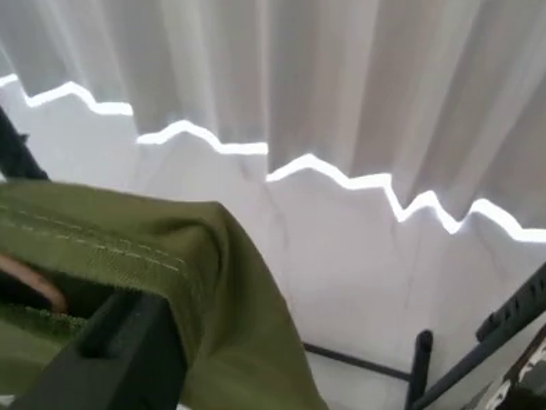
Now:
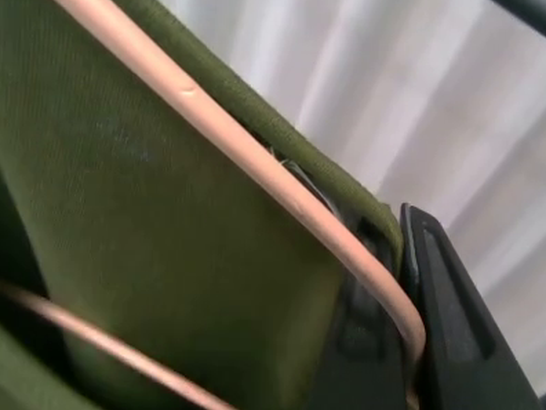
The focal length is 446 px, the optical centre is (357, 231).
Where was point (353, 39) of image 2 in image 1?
out of view
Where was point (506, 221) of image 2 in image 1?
[524, 21]
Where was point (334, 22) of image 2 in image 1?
out of view
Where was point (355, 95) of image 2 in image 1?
out of view
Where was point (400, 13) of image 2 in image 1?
out of view
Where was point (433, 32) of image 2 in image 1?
out of view
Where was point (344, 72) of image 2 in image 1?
out of view
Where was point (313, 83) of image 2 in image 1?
out of view
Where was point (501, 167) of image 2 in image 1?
out of view
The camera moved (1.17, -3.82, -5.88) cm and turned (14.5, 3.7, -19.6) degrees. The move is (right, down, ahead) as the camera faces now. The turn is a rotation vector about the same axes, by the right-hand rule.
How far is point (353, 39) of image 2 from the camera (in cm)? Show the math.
In image 1: out of view, so can't triangulate
Depth ≈ 97.3 cm
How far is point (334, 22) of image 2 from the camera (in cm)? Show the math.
In image 1: out of view, so can't triangulate
Depth ≈ 97.2 cm
